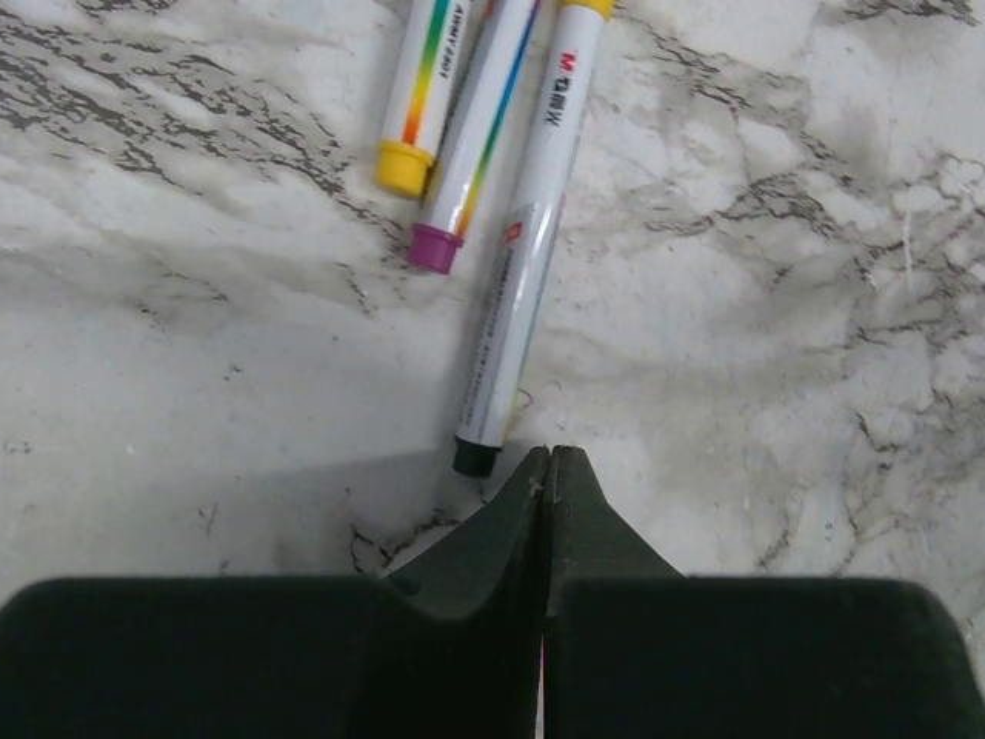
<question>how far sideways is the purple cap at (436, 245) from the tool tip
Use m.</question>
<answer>Something like 0.021 metres left.</answer>
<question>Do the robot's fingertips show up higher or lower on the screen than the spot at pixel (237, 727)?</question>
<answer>In the shot, the robot's fingertips appear higher than the spot at pixel (237, 727).</answer>
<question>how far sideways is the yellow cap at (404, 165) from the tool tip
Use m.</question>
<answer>Something like 0.026 metres left.</answer>
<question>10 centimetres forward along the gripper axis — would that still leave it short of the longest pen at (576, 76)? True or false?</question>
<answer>false</answer>
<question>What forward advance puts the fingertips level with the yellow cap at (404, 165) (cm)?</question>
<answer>About 2.8 centimetres along the axis.</answer>
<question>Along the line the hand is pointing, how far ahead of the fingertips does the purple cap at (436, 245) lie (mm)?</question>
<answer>Close to 21 millimetres.</answer>
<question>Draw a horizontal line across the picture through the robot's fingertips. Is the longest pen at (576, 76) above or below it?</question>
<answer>In the picture, the longest pen at (576, 76) is above the robot's fingertips.</answer>
